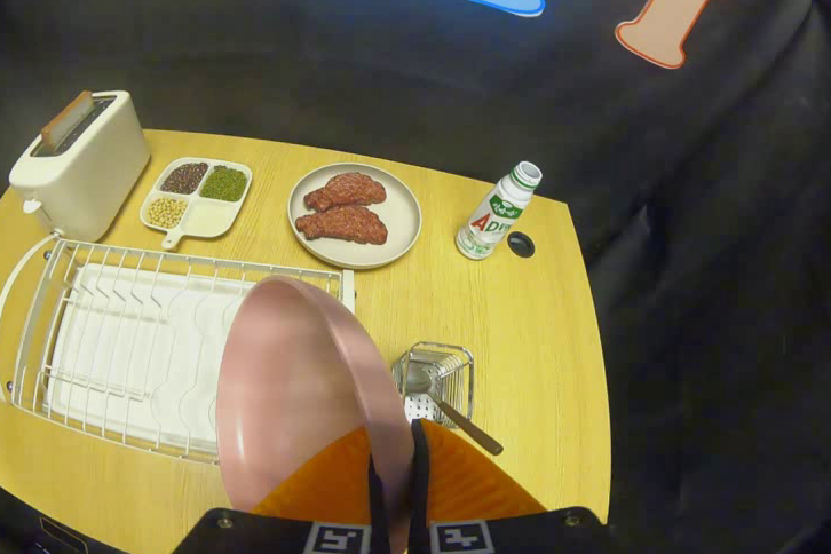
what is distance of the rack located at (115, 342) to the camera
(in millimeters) 363 mm.
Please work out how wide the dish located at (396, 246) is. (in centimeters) 20.5 cm.
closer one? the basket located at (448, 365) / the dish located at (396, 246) The basket.
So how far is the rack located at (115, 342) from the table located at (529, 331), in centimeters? 57.6 cm.
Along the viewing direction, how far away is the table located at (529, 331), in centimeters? 53.4 cm.
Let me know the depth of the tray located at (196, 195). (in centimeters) 50.1 cm.
